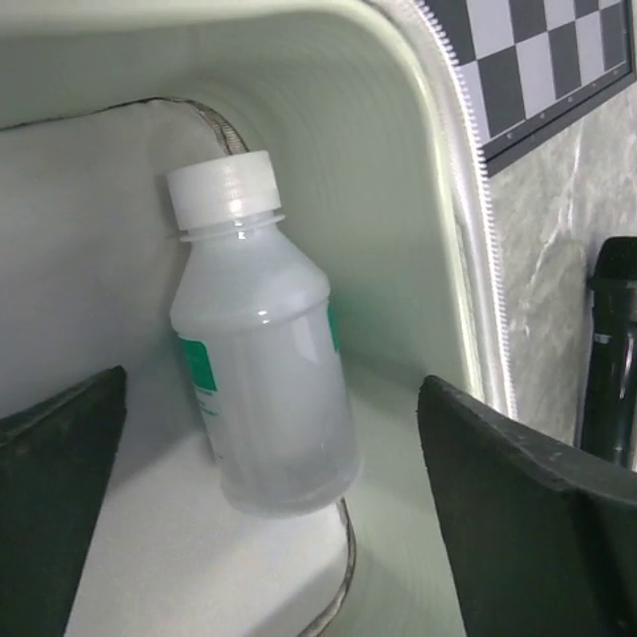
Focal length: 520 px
- width of the white bottle at pixel (252, 324)?
- Somewhere near 1.6 inches.
- What's the span of the white bottle at pixel (252, 324) along its longest direction?
- I'd put the white bottle at pixel (252, 324) at 3.9 inches.
